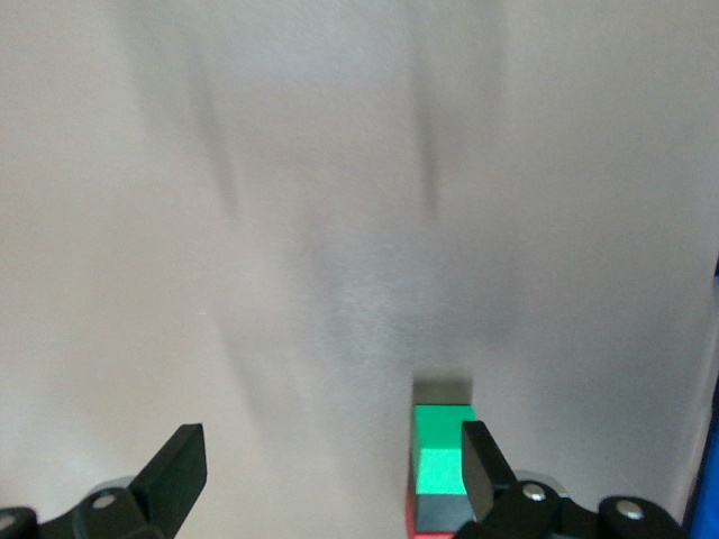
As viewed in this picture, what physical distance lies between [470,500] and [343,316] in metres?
0.123

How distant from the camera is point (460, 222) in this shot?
0.219m

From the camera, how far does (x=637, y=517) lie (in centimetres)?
9.1

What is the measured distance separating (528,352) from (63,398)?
0.278 meters

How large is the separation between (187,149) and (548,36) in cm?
16.9

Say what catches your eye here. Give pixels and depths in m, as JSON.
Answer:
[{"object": "black cube", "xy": [440, 515], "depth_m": 0.272}, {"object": "green cube", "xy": [440, 460], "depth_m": 0.232}]

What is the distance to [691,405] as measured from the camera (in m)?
0.270

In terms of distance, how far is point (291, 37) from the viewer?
18.4cm

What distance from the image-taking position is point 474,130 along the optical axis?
0.658 ft

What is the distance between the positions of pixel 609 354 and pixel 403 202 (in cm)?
15.4

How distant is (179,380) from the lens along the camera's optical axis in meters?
0.255

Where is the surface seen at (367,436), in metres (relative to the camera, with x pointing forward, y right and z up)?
(0.274, 0.004, -0.104)

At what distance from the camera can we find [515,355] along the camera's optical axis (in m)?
0.252

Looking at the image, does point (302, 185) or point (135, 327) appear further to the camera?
point (135, 327)

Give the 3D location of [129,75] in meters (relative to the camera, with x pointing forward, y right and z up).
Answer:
(0.188, -0.102, 0.086)

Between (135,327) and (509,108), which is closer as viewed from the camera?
(509,108)

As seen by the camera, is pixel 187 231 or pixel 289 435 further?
pixel 289 435

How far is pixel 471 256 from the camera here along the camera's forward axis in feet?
0.742
